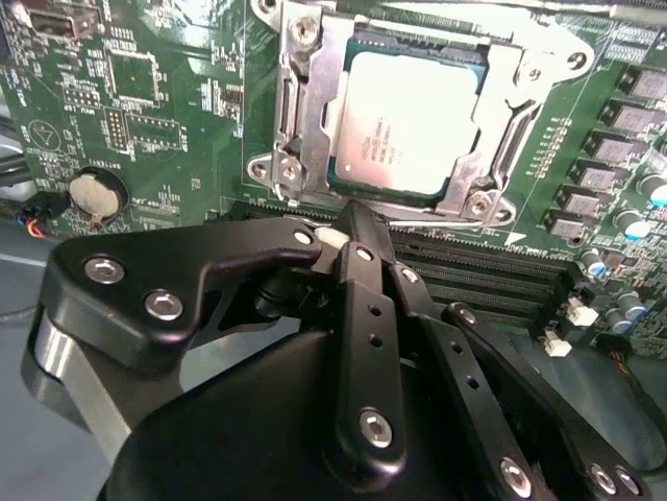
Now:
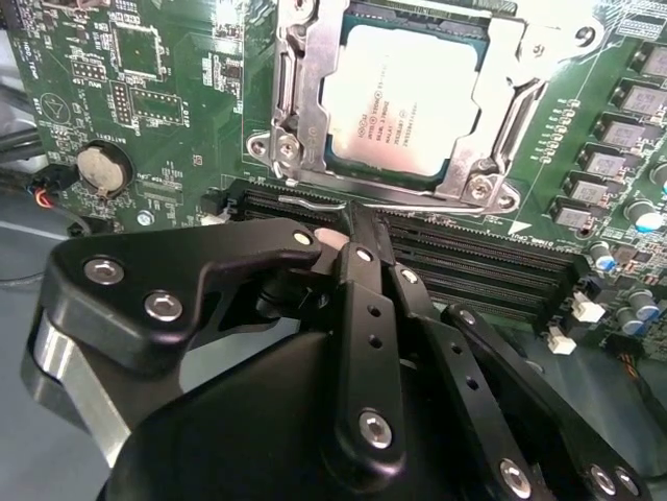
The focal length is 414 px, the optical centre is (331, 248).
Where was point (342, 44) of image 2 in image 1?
[345, 70]
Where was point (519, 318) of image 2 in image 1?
[515, 324]
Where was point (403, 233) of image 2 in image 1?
[403, 248]
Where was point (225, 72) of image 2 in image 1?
[225, 97]
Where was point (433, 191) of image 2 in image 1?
[433, 208]
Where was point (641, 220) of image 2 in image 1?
[630, 229]
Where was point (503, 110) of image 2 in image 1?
[501, 130]
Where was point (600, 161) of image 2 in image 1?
[592, 175]
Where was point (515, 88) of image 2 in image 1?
[512, 109]
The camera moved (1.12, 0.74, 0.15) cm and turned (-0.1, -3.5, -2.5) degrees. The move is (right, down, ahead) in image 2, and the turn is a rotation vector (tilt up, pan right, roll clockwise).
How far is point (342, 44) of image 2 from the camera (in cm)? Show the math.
Match in image 1: (345, 70)
Lens distortion: small
With the camera's turn undone = (345, 70) rotated by (0.1, 3.5, 2.5) degrees = (378, 70)
Shift in x = 378 − 342 = 36 px
Pixels from centre = 378 − 331 = 47 px
Depth = (focal length × move right − pixels from centre × move ahead) ÷ shift = (414 × 1.12 − 47 × 0.15) ÷ 36 = (463.68 − 7.05) ÷ 36 = 456.63 ÷ 36 = 12.7 cm
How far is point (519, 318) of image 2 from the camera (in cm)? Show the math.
Match in image 1: (515, 324)
Lens distortion: small
With the camera's turn undone = (515, 324) rotated by (0.1, 3.5, 2.5) degrees = (542, 334)
Shift in x = 542 − 519 = 23 px
Pixels from centre = 542 − 331 = 211 px
Depth = (focal length × move right − pixels from centre × move ahead) ÷ shift = (414 × 1.12 − 211 × 0.15) ÷ 23 = (463.68 − 31.65) ÷ 23 = 432.03 ÷ 23 = 18.8 cm
